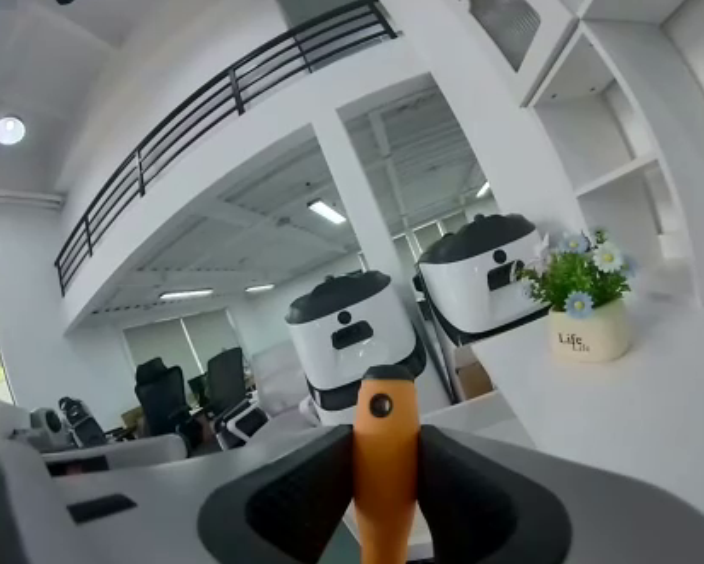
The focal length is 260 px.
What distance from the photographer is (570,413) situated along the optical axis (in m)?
0.20

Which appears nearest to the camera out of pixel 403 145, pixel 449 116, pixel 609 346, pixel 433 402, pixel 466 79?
pixel 609 346

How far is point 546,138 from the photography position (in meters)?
0.46

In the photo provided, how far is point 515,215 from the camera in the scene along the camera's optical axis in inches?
35.61

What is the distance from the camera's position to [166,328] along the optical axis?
5148 mm

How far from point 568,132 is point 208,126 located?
293.4 centimetres

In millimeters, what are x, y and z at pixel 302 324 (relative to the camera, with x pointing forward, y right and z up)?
(1028, -201, -169)

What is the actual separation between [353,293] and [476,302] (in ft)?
1.54

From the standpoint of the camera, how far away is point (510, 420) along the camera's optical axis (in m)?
0.48

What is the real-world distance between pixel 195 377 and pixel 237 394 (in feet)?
15.52

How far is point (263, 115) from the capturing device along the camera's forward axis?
6.257ft

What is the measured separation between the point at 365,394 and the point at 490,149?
161.7 cm

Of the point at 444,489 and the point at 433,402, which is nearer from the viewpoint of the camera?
the point at 444,489

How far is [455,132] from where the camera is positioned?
2942 millimetres

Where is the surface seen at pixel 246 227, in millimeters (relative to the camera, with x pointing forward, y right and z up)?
(3479, -1459, 758)

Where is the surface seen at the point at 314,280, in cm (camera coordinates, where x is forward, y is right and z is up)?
(623.2, -90.7, 4.7)

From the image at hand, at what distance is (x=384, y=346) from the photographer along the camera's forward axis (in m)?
0.99

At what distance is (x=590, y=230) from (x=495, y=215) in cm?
48.0

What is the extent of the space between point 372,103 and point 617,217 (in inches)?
76.10

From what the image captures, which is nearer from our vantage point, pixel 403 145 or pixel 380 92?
pixel 380 92

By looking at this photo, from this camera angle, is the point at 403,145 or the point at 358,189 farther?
the point at 403,145

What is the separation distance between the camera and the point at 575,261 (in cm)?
25.2

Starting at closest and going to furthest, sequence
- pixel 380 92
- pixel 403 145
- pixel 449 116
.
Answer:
pixel 380 92 < pixel 449 116 < pixel 403 145
